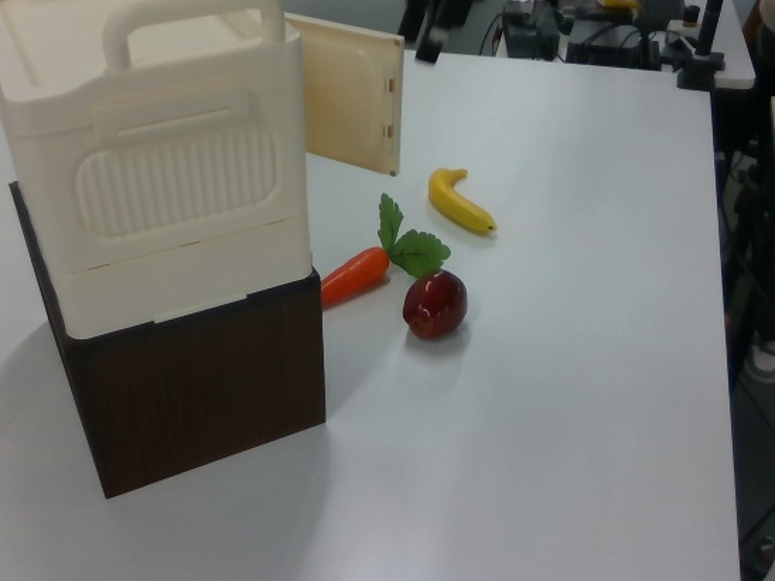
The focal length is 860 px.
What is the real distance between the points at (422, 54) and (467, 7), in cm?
6.6
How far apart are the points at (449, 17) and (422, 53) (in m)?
0.05
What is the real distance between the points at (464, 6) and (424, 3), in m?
0.11
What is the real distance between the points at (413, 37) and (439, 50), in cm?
9.1
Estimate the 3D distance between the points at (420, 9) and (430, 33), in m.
0.08
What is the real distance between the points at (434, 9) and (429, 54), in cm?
4.3
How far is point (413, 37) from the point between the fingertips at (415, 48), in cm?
3.9
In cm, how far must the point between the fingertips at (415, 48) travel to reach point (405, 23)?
4.2
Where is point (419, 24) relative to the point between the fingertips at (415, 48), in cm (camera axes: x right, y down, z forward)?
0.7, -3.3, 2.7
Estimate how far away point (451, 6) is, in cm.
84.9
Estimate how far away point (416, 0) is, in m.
0.92
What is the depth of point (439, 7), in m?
0.84
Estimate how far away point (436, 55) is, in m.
0.86
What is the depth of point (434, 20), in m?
0.84
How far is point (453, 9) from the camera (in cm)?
84.5
